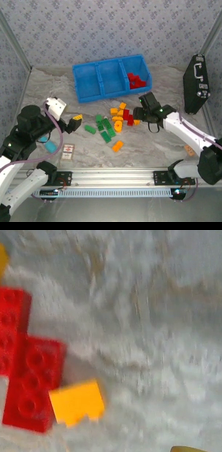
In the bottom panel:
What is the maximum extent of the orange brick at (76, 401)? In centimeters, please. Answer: Approximately 3.2 cm.
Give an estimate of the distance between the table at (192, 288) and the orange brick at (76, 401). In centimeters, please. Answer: Approximately 11.2 cm.
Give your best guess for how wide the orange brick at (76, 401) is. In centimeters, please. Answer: Approximately 2.2 cm.
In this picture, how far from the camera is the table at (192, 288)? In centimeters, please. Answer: Approximately 19.7 cm.
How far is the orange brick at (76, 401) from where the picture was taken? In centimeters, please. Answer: Approximately 17.8 cm.
